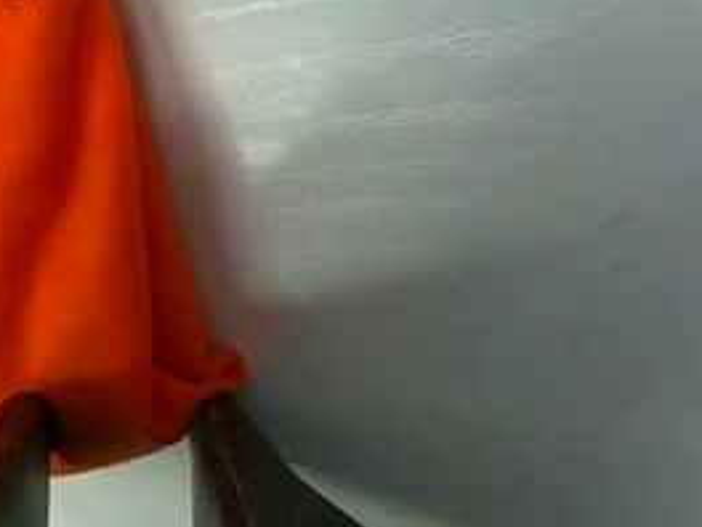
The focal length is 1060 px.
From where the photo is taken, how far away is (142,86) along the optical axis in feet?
0.418

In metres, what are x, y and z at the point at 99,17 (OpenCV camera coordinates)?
(-0.029, -0.029, 0.120)

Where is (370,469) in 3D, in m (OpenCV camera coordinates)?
(0.002, 0.027, 0.142)

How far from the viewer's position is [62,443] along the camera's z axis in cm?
14.6

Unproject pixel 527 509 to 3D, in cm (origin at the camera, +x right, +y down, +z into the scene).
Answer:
(2.1, 3.0, 13.5)

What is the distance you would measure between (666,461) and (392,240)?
0.039 m

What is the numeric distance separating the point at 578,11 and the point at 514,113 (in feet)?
0.039

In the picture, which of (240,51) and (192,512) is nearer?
(240,51)

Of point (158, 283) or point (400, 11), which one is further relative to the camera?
point (158, 283)

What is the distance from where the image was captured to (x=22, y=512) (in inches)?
4.53

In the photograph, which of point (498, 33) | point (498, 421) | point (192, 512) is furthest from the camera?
point (192, 512)

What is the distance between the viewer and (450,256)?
0.402 feet

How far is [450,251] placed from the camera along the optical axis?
0.122m

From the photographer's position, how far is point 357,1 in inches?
4.44

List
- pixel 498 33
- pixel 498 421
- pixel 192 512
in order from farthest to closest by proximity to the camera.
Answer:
pixel 192 512 → pixel 498 421 → pixel 498 33

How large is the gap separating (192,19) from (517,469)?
0.218 ft

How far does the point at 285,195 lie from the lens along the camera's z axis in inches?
5.01

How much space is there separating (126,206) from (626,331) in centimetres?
5.9

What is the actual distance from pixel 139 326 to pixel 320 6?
0.047 meters

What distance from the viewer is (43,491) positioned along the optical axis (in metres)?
0.136

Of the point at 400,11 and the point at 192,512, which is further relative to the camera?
the point at 192,512

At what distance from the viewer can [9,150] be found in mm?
124
